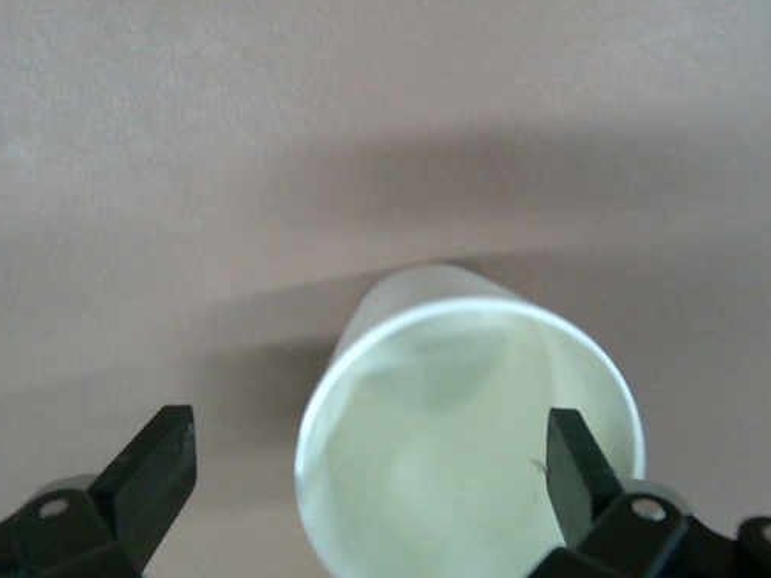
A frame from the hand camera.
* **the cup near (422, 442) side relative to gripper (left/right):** right
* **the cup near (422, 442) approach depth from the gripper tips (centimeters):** 3
